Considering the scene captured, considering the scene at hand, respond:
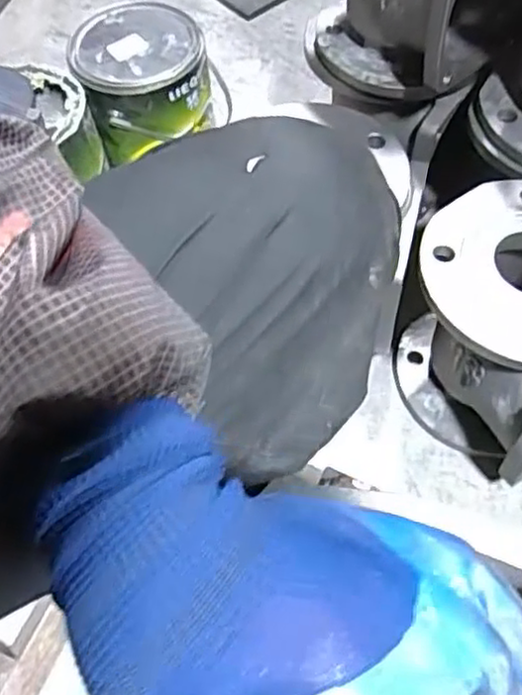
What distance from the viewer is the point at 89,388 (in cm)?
19.4

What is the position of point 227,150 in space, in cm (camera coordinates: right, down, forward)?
(-1.5, -8.8, 30.1)

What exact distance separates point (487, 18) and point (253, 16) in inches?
19.17

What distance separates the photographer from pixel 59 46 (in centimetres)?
100.2

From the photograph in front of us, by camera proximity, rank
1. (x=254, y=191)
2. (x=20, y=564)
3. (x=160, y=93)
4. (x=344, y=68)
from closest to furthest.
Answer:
(x=254, y=191)
(x=20, y=564)
(x=344, y=68)
(x=160, y=93)

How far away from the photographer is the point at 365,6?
0.605 m

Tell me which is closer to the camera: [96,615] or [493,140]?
[96,615]

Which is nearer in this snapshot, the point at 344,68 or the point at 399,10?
the point at 399,10

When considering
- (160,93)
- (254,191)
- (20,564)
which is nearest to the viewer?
(254,191)

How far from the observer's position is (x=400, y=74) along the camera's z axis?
0.624 m

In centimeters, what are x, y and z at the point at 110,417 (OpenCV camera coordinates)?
(-4.3, 1.9, 20.1)

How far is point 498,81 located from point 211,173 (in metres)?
0.421

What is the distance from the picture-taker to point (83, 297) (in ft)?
0.659

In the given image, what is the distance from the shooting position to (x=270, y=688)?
0.167m

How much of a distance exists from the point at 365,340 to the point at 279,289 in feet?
0.167

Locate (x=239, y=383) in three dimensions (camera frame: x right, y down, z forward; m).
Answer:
(-0.010, 0.016, 0.318)

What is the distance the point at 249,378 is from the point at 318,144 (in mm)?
111

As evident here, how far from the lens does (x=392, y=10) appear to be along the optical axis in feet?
1.834

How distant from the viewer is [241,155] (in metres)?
0.296

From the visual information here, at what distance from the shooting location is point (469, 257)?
0.544 meters

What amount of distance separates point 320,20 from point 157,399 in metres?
0.581

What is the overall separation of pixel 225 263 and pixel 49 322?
11.2 centimetres

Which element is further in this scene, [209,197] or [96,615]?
[209,197]
